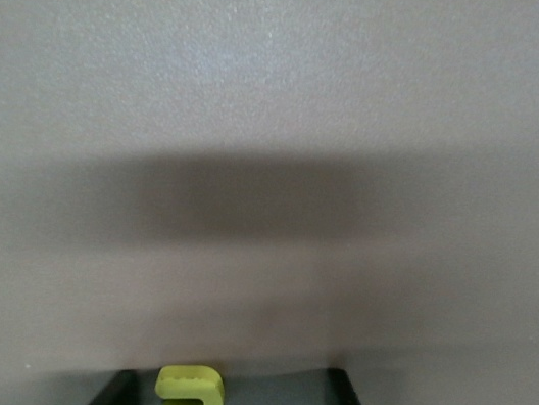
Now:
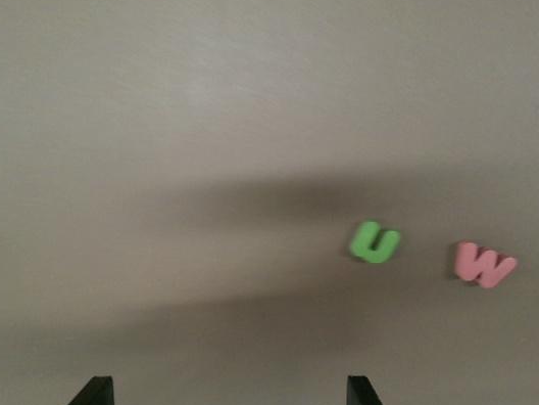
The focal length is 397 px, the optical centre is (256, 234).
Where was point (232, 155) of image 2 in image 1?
[392, 3]
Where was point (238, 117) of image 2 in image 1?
out of view
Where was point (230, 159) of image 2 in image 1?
[386, 9]
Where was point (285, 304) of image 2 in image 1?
[447, 310]
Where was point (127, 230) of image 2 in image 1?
[156, 155]
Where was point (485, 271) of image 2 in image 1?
out of view
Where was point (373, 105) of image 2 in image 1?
out of view
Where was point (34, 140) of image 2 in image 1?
out of view
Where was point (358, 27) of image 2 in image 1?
out of view
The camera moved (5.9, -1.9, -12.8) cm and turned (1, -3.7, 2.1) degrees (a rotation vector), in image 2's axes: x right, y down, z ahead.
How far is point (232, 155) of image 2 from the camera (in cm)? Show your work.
In image 1: (392, 3)
Lens distortion: small
Corrected for the turn = (392, 3) rotated by (-1, 3.7, -2.1) degrees = (411, 1)
Parallax in x = 411 - 232 = 179 px
Pixels from centre = 411 - 256 = 155 px
Depth = (focal length · move right - pixels from centre · move ahead) / parallax = (397 · 5.9 - 155 · (-12.8)) / 179 = (2342.3 - (-1984)) / 179 = 4326.3 / 179 = 24.2 cm
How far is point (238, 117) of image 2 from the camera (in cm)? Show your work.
In image 1: out of view, so can't triangulate
Depth by eye ≈ 23.6 cm
